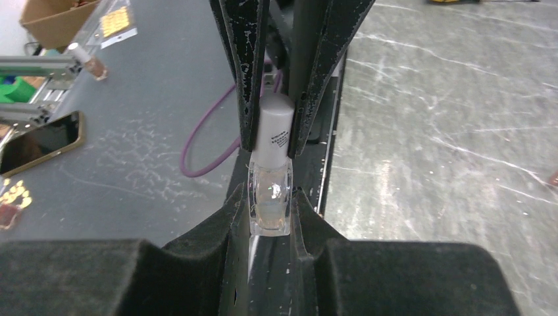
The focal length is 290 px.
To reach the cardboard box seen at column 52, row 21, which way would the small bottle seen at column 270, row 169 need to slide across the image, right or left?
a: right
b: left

b: left

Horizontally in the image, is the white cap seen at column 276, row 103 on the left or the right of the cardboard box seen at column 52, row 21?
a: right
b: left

a: right

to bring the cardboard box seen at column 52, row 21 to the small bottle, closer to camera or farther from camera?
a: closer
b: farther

a: closer

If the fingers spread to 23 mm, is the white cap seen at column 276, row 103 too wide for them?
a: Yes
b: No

b: No

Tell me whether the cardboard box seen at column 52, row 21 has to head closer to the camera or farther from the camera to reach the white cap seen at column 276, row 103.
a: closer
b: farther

a: closer

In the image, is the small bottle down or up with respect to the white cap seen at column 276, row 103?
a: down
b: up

a: down

